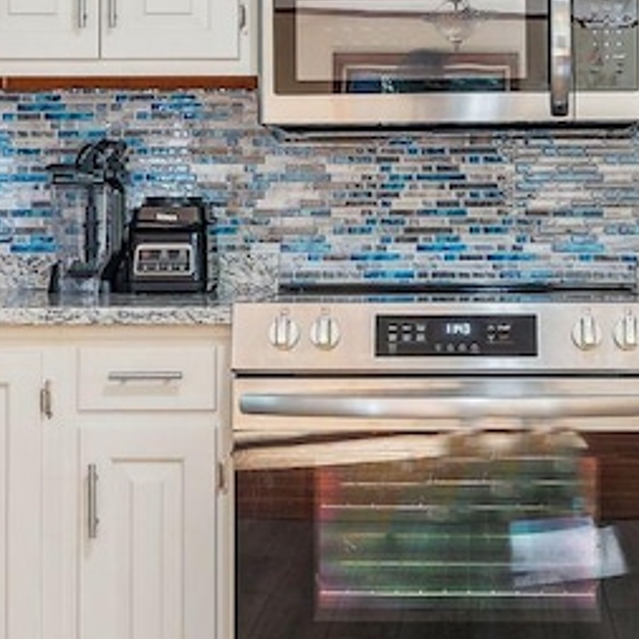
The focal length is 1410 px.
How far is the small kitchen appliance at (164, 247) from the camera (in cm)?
305.1
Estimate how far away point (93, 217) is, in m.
3.078
